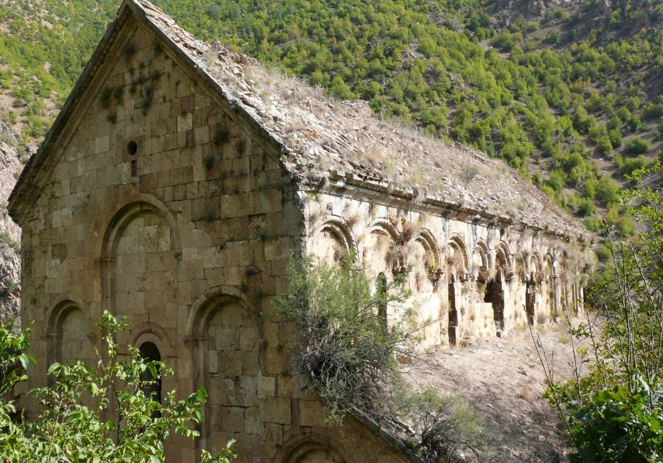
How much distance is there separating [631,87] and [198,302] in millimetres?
36728

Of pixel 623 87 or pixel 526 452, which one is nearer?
pixel 526 452

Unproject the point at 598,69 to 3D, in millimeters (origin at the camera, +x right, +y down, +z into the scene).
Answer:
(18016, -10920, 41188)

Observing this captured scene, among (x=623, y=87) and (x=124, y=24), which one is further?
(x=623, y=87)

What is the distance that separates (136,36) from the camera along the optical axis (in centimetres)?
1063

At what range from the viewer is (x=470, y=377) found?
10234 millimetres

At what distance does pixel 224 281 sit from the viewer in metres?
8.89

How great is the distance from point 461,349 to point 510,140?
21.9 meters

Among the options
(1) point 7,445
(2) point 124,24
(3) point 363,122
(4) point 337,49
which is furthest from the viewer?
(4) point 337,49

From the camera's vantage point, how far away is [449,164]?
15.1m

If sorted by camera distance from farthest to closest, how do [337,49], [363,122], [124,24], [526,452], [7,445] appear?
[337,49] → [363,122] → [124,24] → [526,452] → [7,445]

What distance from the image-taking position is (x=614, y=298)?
359 inches

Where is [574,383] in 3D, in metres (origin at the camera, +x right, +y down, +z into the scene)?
(2.96, 1.85, 7.43)

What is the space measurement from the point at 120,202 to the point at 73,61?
3453 cm

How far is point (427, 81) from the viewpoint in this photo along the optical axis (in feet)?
120

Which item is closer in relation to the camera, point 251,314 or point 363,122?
point 251,314

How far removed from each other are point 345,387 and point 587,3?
48.1 m

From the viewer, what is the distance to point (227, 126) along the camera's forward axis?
30.0 feet

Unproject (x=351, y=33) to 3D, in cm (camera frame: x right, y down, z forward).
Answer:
(127, -1292, 3975)

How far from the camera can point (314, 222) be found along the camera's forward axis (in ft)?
27.7

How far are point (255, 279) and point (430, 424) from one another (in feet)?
9.99

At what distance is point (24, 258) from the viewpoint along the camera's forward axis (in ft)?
39.4

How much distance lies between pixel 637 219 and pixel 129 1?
9.01 m
